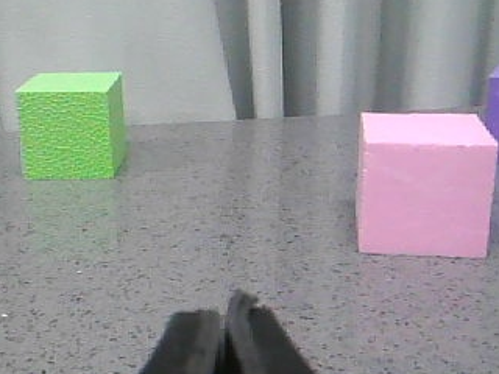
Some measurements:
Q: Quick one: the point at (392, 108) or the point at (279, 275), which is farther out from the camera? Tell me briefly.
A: The point at (392, 108) is farther.
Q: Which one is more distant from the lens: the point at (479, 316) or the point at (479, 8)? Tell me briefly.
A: I think the point at (479, 8).
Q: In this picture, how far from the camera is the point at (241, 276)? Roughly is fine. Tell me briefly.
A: Roughly 37 centimetres.
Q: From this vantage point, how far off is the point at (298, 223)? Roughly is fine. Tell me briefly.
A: Close to 43 centimetres.
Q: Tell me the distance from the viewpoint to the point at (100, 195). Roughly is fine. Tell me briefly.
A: It's about 48 centimetres away.
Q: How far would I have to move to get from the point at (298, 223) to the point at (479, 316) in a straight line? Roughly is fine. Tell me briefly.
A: Approximately 13 centimetres.
